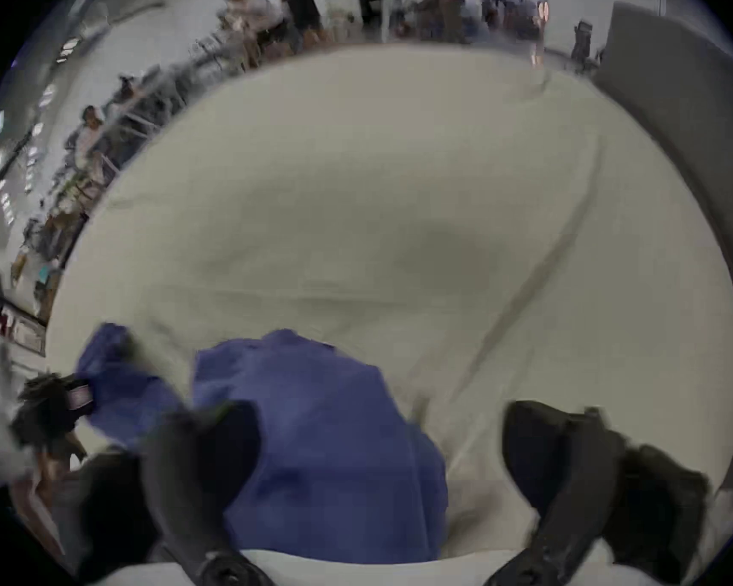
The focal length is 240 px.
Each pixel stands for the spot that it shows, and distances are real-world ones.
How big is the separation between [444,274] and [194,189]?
1.122 feet

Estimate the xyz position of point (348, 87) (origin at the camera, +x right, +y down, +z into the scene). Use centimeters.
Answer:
(-3.5, -34.5, 31.2)

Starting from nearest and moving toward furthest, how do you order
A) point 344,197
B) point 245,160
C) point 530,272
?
point 530,272
point 344,197
point 245,160

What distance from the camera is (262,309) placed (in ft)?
0.648

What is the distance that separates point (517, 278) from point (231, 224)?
10.98 inches

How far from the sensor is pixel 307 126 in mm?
282

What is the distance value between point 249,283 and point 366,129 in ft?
0.754

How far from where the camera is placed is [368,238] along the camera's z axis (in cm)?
19.9

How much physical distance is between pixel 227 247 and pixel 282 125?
0.224 metres

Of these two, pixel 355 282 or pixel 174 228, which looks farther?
pixel 174 228

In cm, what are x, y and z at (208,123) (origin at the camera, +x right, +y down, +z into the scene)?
(-33.9, -35.5, 35.9)

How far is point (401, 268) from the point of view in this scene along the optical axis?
0.625 feet

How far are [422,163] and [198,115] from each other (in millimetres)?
572

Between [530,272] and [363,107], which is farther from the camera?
[363,107]

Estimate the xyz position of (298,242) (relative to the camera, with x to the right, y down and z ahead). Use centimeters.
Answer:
(-6.0, -4.4, 20.6)

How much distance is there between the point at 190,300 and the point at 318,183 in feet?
0.585

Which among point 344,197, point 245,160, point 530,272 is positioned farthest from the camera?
point 245,160

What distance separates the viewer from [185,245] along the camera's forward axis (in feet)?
0.745

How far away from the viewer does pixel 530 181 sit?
0.655 ft

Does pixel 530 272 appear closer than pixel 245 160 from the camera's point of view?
Yes

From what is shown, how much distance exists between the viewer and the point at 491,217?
0.187m

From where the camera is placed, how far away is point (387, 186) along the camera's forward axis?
0.215 meters

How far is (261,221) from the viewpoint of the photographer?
220mm
